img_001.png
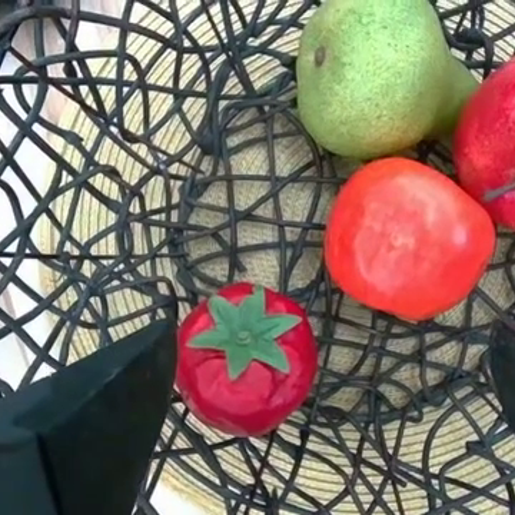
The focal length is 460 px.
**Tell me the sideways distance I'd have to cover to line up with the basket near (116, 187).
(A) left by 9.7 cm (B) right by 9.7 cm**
(A) left by 9.7 cm

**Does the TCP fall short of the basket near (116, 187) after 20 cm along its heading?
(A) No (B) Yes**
(A) No

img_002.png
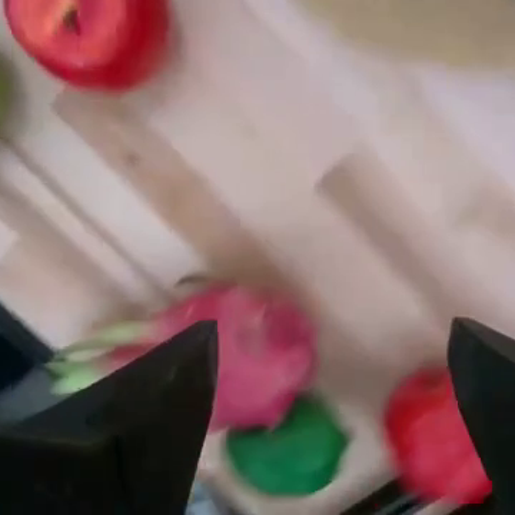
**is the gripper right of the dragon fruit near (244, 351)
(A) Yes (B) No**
(A) Yes

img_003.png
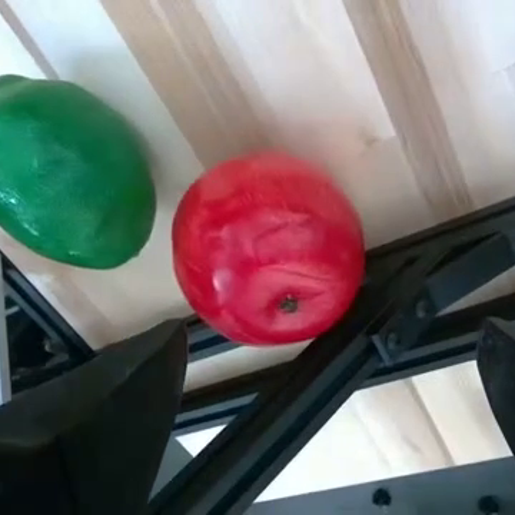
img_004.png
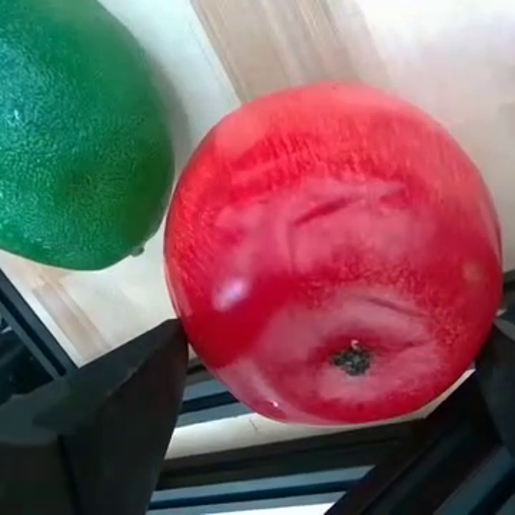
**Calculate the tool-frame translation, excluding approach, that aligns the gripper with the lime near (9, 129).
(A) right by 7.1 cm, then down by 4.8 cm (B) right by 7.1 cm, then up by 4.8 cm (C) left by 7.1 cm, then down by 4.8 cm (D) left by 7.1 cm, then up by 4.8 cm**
(D) left by 7.1 cm, then up by 4.8 cm

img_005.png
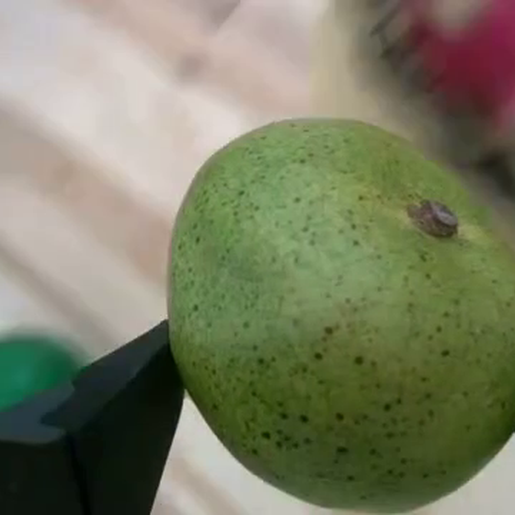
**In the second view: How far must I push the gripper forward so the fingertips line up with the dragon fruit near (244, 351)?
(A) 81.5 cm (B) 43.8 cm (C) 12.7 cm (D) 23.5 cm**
(C) 12.7 cm

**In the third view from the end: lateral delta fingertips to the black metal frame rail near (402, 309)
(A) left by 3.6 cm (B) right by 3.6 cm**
(B) right by 3.6 cm

